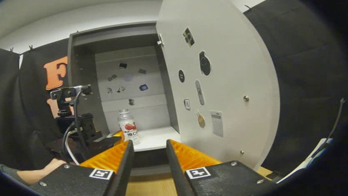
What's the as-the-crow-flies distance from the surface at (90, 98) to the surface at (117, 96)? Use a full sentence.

Measured in 3D, the distance from the surface at (90, 98) to the surface at (117, 96) is 8.7 inches.

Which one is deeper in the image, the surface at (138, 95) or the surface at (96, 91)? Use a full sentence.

Comparing the surface at (138, 95) and the surface at (96, 91), the more distant object is the surface at (138, 95).

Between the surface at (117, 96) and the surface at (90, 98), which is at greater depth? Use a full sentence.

In terms of distance to the camera, between the surface at (117, 96) and the surface at (90, 98) the larger belongs to the surface at (117, 96).

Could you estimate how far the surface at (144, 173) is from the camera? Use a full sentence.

From the viewpoint of this photo, the surface at (144, 173) is 24.5 inches away.

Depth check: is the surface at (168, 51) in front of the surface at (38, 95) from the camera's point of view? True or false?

True.

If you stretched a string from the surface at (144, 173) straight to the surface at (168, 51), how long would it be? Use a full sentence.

Taking depth into account, the surface at (144, 173) and the surface at (168, 51) are 27.8 inches apart.

